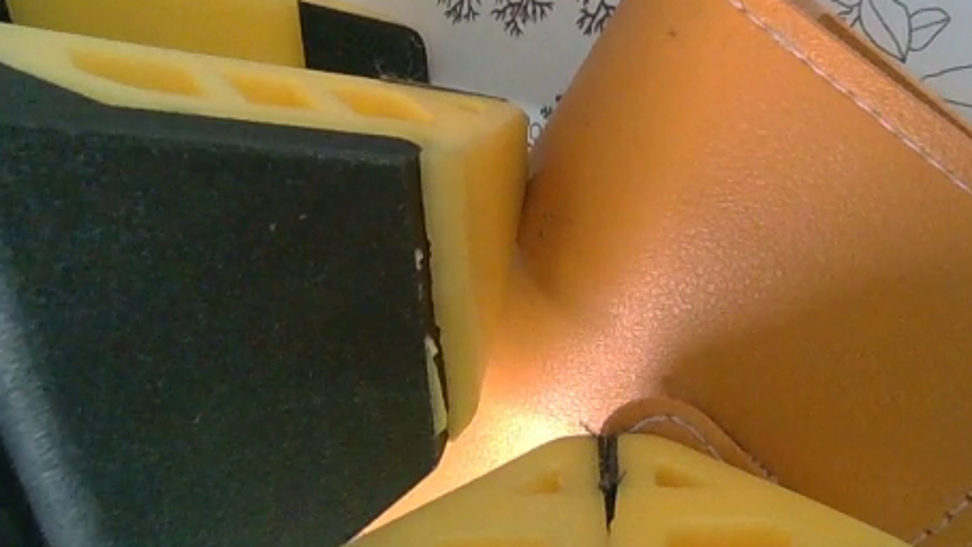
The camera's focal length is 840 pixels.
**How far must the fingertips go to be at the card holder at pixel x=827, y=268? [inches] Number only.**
1.4

